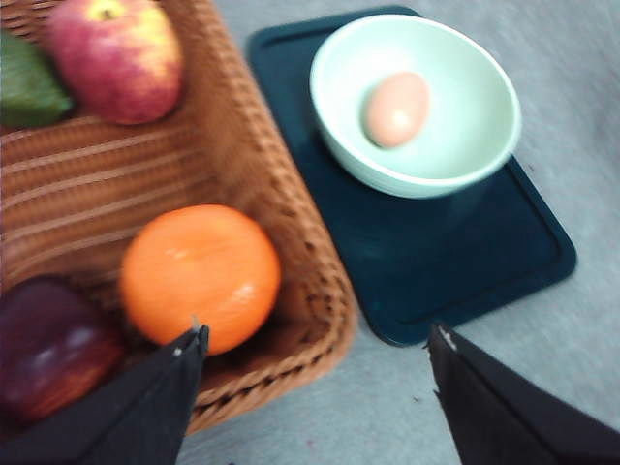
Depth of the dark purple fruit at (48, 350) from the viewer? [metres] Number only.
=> 0.184
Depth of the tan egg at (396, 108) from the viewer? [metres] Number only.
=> 0.318
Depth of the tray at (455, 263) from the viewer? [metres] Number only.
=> 0.305
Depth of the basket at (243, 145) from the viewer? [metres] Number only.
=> 0.264
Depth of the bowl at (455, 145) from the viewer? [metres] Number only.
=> 0.325
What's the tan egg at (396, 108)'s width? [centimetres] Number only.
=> 6.1
